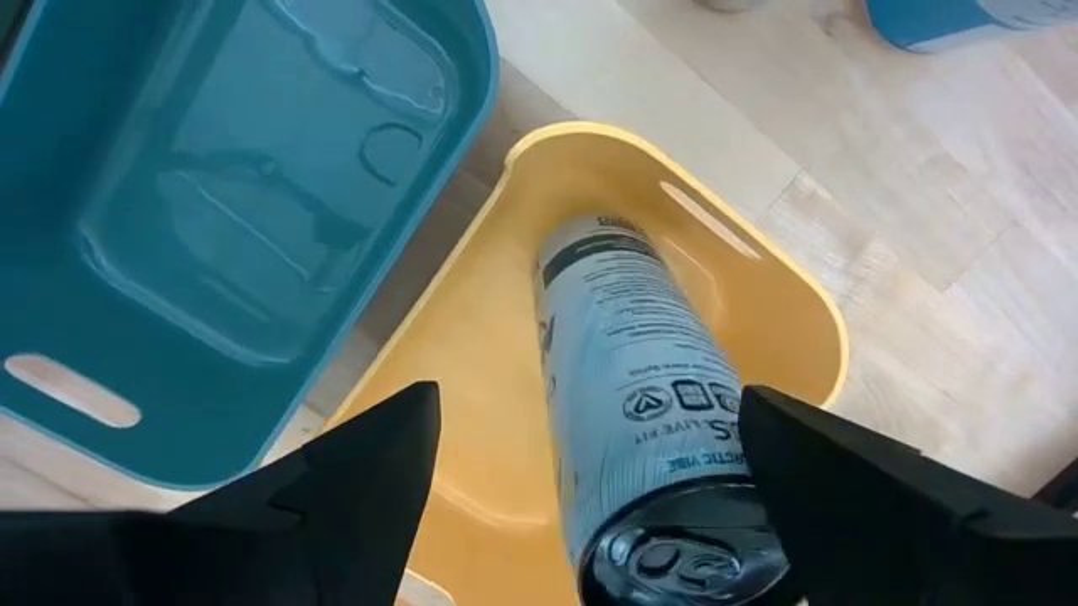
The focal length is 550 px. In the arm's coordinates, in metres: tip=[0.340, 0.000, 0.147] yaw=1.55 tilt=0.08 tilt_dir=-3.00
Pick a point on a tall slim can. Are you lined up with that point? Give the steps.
Tall slim can: at (649, 404)
Going straight down, the gripper lands at: (582, 327)
Gap right in the picture: about 0.013 m
Gap up in the picture: about -0.006 m
Picture right, in the arm's axes = (cos(yaw), sin(yaw)) = (cos(1.55), sin(1.55)) = (0.021, 1.000)
Picture up, in the arm's axes = (-sin(yaw), cos(yaw)) = (-1.000, 0.021)
Move = gap right * picture right + gap up * picture up = 0.013 * (0.021, 1.000) + (-0.006) * (-1.000, 0.021) = (0.006, 0.013) m
New position = tip + move = (0.340, 0.000) + (0.006, 0.013) = (0.346, 0.013) m
Length of the move = sqrt(0.006^2 + 0.013^2) = 0.014 m
Lined up (within 0.02 m)? 0.014 < 0.02, so yes
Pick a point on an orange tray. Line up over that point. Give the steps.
Orange tray: at (792, 303)
Going straight down, the gripper lands at: (582, 327)
Gap right in the picture: about 0.080 m
Gap up in the picture: about -0.006 m (as if seen from straight overhead; perspective puts the point's pixel above the landing spot)
Picture right, in the arm's axes = (cos(yaw), sin(yaw)) = (cos(1.55), sin(1.55)) = (0.021, 1.000)
Picture up, in the arm's axes = (-sin(yaw), cos(yaw)) = (-1.000, 0.021)
Move = gap right * picture right + gap up * picture up = 0.080 * (0.021, 1.000) + (-0.006) * (-1.000, 0.021) = (0.008, 0.080) m
New position = tip + move = (0.340, 0.000) + (0.008, 0.080) = (0.348, 0.080) m
Length of the move = sqrt(0.008^2 + 0.080^2) = 0.080 m
Lined up to begin with (within 0.02 m)? 0.080 >= 0.02, so no
